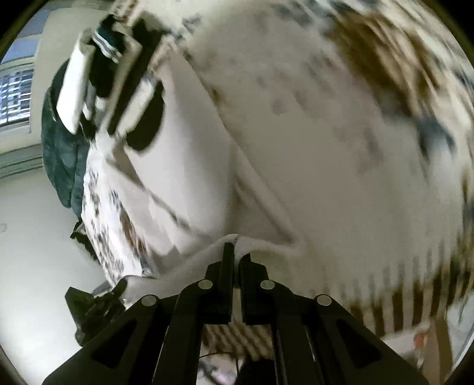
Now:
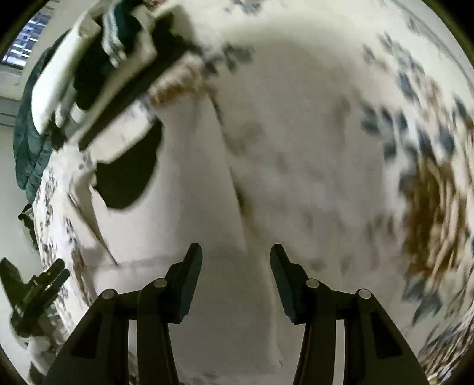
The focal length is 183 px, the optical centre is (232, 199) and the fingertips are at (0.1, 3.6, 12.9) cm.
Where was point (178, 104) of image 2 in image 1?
[166, 64]
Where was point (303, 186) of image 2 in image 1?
[249, 65]
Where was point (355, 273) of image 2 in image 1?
[316, 104]
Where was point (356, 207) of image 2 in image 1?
[291, 60]
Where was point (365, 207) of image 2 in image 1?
[298, 57]
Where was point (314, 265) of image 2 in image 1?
[273, 105]
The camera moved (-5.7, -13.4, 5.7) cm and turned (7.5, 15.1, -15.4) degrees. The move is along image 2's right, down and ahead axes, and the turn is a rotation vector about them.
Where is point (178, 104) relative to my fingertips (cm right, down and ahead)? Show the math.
Match in image 1: (166, 64)
Lens distortion: too large to triangulate
Estimated depth ≈ 21.9 cm
Right of the camera ≈ -7.5 cm
Down from the camera ≈ -13.0 cm
Offset = (right, down, depth) − fingertips = (-7.5, -13.0, 21.9) − (0.1, 3.6, 12.9) = (-7.6, -16.6, 9.0) cm
Would the fingertips close on that exact spot? no
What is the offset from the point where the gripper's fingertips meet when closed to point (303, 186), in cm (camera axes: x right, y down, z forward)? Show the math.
Match in image 1: (249, 65)
Lens distortion: too large to triangulate
Estimated depth ≈ 16.5 cm
Right of the camera ≈ 6.7 cm
Down from the camera ≈ -1.3 cm
Offset = (right, down, depth) − fingertips = (6.7, -1.3, 16.5) − (0.1, 3.6, 12.9) = (6.6, -4.9, 3.6) cm
Would the fingertips close on that exact spot? no
